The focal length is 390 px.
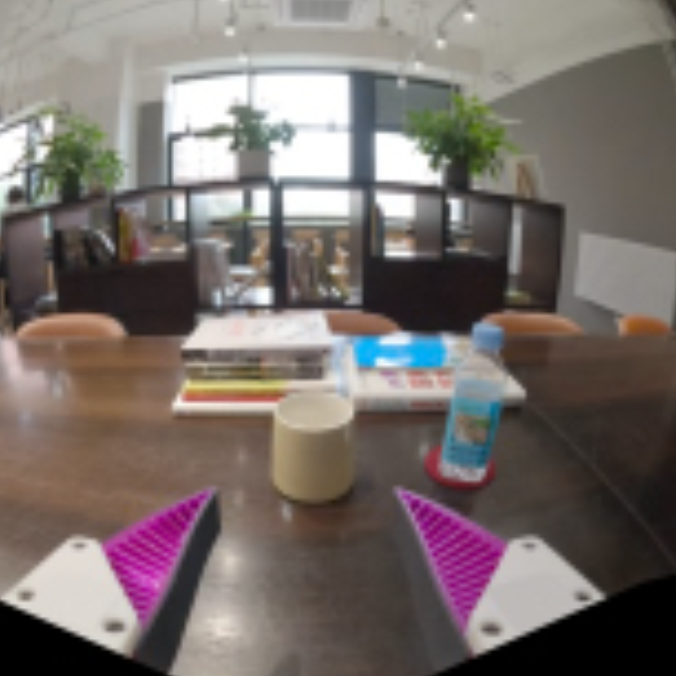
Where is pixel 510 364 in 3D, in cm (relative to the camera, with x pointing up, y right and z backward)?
(-5.3, 36.0, -74.7)

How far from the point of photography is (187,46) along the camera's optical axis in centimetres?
425.9

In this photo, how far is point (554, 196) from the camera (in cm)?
388.3

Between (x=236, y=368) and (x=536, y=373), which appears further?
(x=536, y=373)

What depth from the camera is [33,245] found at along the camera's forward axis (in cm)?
168.8

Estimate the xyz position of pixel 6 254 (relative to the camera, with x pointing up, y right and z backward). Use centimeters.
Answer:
(46.5, -174.4, -144.3)

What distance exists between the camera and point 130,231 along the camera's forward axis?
152.4 centimetres

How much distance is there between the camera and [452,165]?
66.93 inches

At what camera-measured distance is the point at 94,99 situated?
4116 mm

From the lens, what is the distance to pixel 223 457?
1.429 feet

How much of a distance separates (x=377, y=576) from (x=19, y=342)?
1.073 metres

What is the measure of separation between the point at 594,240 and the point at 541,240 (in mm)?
2102

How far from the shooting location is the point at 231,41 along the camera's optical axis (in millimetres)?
4325

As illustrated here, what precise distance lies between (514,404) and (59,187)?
2074mm

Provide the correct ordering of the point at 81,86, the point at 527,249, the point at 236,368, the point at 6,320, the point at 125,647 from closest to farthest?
the point at 125,647
the point at 236,368
the point at 527,249
the point at 6,320
the point at 81,86

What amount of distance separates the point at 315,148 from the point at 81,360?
5.674 metres

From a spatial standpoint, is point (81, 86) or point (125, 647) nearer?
point (125, 647)
